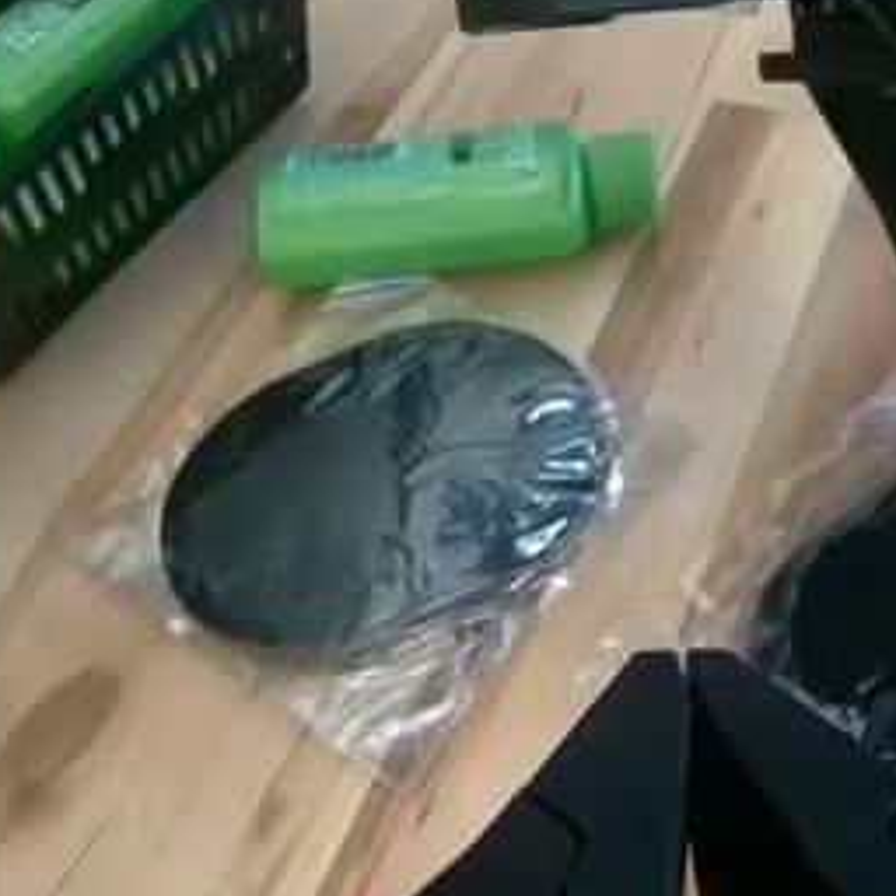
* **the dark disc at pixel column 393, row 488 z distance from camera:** 24.1 centimeters
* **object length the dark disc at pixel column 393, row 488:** 10.0 centimeters
